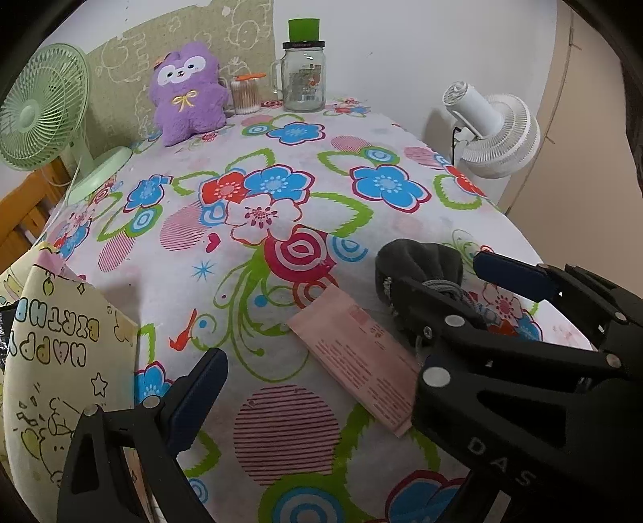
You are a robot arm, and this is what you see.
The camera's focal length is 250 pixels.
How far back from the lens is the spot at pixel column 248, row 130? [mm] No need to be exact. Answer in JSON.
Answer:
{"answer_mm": 318}
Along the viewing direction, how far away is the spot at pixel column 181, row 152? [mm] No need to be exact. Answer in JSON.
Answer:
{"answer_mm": 294}
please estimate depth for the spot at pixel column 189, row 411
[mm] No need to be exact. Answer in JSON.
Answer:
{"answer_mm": 69}
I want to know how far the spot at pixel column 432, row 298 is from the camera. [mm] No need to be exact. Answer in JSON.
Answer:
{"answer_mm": 90}
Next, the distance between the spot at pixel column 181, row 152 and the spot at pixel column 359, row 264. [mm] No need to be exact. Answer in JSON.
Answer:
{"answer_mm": 328}
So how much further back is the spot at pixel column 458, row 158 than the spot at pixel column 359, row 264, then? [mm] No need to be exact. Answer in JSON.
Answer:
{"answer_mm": 373}
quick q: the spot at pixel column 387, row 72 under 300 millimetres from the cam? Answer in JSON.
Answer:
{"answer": false}
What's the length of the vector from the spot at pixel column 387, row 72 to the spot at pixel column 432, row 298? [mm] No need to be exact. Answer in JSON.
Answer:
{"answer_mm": 646}
